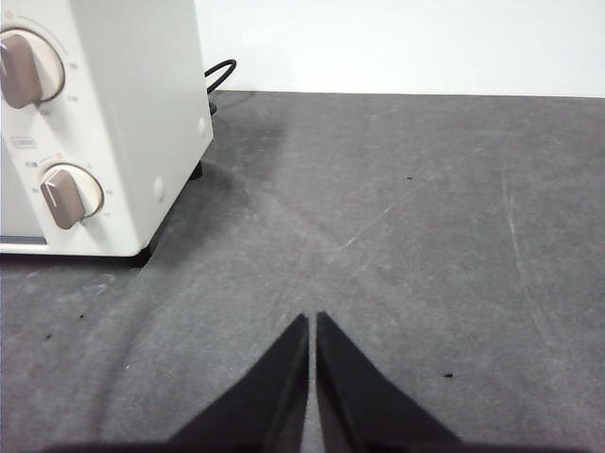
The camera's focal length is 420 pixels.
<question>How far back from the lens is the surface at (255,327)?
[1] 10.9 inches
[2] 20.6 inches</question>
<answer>1</answer>
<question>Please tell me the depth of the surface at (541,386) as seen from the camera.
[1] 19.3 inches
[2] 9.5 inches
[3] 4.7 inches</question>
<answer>2</answer>
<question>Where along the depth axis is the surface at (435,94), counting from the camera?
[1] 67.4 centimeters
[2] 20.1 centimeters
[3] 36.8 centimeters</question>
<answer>1</answer>
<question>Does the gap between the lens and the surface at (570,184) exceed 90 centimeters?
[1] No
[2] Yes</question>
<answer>1</answer>
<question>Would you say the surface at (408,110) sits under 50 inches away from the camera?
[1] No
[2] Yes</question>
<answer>2</answer>
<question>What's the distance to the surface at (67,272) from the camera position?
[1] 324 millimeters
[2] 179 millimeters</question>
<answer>1</answer>
